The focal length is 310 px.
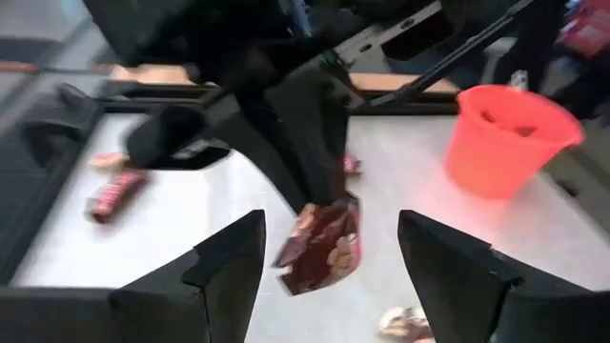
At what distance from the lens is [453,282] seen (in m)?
0.077

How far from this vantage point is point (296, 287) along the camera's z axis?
12.3cm

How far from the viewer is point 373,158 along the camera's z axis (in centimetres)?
50.7

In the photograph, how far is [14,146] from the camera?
17.18 inches

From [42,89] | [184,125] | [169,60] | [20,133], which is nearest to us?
[169,60]

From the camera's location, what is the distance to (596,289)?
0.363 metres

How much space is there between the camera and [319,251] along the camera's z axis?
0.411 ft

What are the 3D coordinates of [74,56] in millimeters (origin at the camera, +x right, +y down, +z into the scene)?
(-1765, -898, 2316)

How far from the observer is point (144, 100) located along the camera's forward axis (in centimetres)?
53.5

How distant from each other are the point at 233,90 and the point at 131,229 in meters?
0.294

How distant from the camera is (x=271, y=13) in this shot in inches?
5.49

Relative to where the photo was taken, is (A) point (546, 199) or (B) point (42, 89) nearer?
(A) point (546, 199)

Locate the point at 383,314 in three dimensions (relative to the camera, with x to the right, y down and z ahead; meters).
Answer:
(0.079, 0.146, 0.320)

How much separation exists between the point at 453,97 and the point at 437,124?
0.089 metres

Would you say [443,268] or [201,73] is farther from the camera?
[201,73]

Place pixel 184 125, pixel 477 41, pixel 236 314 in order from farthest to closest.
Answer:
pixel 477 41
pixel 184 125
pixel 236 314

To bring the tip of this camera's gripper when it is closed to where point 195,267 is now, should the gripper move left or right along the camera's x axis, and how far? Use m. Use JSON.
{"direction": "left", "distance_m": 0.034}

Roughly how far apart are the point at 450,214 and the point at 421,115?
0.863 feet

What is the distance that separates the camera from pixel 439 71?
21.73 inches

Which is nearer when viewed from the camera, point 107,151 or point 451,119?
point 107,151

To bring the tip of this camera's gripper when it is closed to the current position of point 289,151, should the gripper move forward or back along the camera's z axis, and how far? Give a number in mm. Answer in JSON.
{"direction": "forward", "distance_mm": 41}

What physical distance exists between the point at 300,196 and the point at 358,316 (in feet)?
0.735

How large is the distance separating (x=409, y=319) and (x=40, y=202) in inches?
17.12

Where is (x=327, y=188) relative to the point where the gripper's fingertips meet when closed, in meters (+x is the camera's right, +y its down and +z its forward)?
(-0.001, -0.013, 0.032)

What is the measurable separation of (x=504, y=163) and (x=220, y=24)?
16.23 inches

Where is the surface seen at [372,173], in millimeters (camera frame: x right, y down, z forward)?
(100, -2, 480)

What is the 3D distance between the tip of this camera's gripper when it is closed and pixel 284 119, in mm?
58
